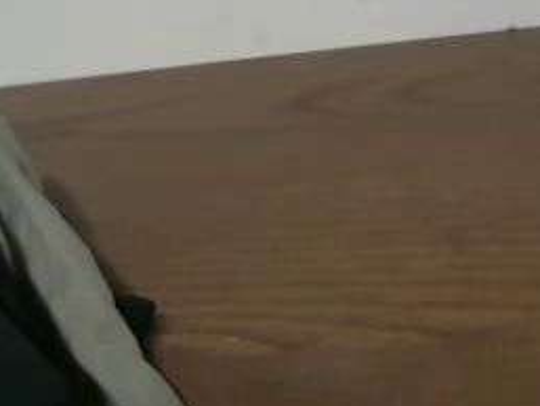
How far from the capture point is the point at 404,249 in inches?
14.65

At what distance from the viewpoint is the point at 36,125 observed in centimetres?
55.9

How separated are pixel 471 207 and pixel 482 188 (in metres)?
0.019

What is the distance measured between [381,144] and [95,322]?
0.794 feet

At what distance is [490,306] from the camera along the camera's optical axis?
12.96 inches

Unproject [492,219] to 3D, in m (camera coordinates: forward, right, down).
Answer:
(0.381, 0.124, 0.009)

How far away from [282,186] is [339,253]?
3.02 inches

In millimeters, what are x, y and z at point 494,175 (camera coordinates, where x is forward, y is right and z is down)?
(414, 137, -17)

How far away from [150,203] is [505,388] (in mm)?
244

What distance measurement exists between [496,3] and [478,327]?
0.348 m

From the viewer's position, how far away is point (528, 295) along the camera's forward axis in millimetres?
331

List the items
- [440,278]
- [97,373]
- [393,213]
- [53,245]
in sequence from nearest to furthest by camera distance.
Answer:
1. [97,373]
2. [53,245]
3. [440,278]
4. [393,213]

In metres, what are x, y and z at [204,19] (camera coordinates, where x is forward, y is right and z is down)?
(0.591, -0.057, -0.161)

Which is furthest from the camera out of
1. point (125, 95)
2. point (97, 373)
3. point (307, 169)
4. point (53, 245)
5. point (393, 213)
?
point (125, 95)

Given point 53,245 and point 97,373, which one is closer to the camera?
point 97,373

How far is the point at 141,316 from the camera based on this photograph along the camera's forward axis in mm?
321

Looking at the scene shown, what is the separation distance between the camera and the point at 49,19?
1.966 ft

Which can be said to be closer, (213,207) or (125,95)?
(213,207)

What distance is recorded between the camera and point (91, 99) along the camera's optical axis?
0.586 meters

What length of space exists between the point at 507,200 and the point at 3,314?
27.6 centimetres

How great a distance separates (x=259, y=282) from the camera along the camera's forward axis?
1.202 feet

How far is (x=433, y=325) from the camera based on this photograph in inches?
12.77

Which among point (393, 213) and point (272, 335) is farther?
point (393, 213)
